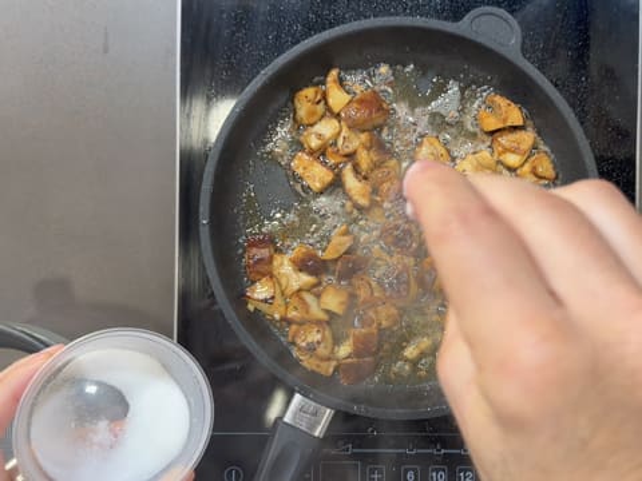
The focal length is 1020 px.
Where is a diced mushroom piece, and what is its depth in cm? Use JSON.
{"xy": [365, 111], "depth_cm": 71.1}
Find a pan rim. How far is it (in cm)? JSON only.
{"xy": [232, 124], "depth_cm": 67.9}
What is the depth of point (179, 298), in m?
0.711
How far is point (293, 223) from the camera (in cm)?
72.5
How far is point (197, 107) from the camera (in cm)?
72.7
